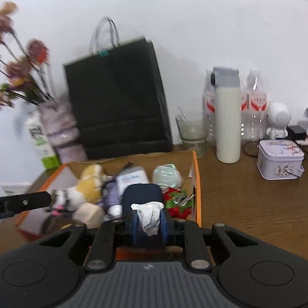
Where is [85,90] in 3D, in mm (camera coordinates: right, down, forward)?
(-177, -172, 421)

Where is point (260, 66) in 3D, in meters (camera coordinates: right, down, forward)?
(0.308, -0.264, 0.398)

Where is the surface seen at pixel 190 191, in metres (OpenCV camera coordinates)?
(0.074, 0.074, 0.348)

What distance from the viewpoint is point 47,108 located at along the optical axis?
0.437 meters

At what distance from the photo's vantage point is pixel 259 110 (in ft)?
1.379

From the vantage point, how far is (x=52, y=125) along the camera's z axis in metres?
0.463

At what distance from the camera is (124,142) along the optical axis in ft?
1.550

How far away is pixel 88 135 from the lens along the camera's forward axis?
0.479m

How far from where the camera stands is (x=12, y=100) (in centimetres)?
39.6

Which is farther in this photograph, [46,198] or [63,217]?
[63,217]

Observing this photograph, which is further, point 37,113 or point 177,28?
point 37,113

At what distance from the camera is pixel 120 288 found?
4.0cm

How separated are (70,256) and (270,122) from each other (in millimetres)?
552

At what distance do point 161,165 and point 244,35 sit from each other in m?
0.435

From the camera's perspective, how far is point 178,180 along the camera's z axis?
33.3 cm

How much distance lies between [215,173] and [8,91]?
0.634 meters

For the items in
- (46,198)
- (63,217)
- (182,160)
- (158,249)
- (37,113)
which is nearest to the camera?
(46,198)

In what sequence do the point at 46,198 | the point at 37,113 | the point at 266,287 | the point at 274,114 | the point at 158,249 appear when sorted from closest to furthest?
the point at 266,287 < the point at 46,198 < the point at 158,249 < the point at 274,114 < the point at 37,113

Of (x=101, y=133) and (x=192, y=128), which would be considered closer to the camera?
(x=192, y=128)

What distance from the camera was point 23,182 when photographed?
825 millimetres

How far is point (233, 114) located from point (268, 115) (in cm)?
17.6

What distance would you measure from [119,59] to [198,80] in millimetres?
227

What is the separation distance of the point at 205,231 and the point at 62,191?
1.134ft
